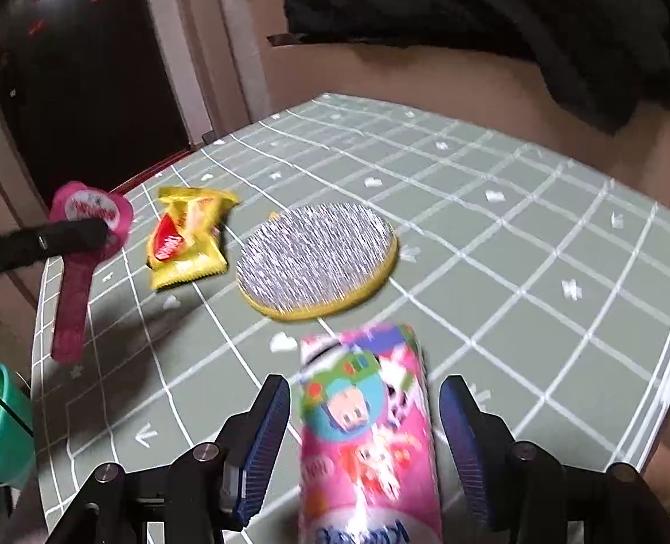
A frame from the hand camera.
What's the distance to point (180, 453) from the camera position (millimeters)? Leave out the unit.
153
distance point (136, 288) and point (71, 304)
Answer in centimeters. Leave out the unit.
11.5
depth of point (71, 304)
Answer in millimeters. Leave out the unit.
153
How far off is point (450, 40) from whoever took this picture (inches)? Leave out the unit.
12.8
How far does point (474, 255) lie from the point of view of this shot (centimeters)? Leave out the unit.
21.7
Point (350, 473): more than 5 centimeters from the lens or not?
Yep.
